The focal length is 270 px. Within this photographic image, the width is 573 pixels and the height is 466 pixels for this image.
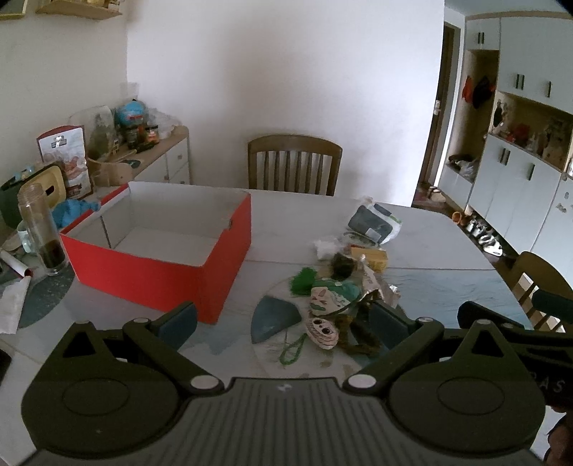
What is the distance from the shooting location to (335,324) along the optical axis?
343 millimetres

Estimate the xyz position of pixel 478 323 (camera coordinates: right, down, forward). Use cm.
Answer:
(7.2, 3.1, 7.6)

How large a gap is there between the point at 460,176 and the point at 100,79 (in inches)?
122.61

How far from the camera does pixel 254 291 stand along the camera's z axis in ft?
1.351

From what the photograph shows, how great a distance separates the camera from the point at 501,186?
69.09 inches

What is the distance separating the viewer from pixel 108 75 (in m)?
0.852

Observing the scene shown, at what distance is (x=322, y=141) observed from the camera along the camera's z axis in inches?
46.59

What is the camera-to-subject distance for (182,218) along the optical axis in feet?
1.655

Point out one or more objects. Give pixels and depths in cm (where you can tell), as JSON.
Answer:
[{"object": "green tassel", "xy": [303, 281], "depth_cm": 42.8}, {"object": "wooden chair", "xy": [293, 165], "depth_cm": 128.1}, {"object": "cluttered sideboard", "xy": [144, 151], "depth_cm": 93.6}, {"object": "tall glass jar", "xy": [40, 229]}, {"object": "open red box", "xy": [161, 272], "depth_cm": 30.1}, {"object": "rolled paper", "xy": [15, 266]}]

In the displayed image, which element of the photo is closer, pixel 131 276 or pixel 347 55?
pixel 131 276

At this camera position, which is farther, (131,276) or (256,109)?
(256,109)

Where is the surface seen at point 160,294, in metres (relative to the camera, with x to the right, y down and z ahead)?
(-0.164, 0.075, 0.328)

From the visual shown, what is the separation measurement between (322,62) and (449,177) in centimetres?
228.6

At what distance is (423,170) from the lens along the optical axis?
9.514 feet

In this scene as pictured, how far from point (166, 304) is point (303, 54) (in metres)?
1.190

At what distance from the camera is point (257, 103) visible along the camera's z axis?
1159 mm

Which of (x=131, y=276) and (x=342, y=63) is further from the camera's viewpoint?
(x=342, y=63)

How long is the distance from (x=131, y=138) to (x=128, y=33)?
2.046 ft
